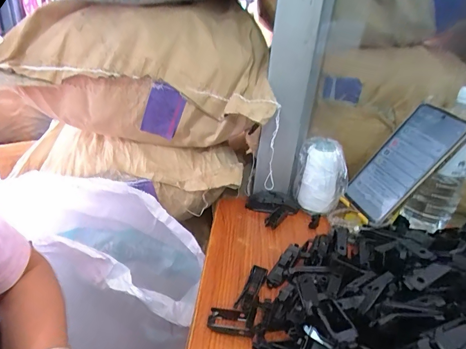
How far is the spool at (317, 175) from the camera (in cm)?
50.6
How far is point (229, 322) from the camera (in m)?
0.326
